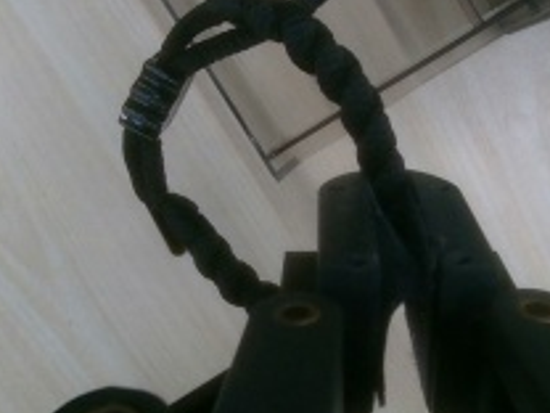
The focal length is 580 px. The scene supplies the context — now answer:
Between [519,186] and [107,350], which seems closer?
[519,186]

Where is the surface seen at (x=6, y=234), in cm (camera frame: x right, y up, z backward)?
(-9.9, -1.0, -22.6)

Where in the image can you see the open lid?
(358, 56)

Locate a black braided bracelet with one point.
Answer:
(234, 99)

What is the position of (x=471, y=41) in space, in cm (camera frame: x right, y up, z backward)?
(6.8, 5.7, -19.1)

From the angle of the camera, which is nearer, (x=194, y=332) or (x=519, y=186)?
(x=519, y=186)

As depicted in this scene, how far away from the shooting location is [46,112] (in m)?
0.213

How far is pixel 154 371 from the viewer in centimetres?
23.3

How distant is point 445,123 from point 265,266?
0.276 feet

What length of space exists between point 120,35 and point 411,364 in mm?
162

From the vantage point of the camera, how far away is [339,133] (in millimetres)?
203

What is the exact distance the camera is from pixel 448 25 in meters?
0.190

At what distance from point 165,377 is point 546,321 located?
0.190m

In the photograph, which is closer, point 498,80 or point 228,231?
point 498,80

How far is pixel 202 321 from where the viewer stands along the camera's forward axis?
0.226m

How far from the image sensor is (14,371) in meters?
0.239

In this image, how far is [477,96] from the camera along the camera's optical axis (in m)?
0.195

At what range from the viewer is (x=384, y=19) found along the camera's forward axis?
19.2 centimetres
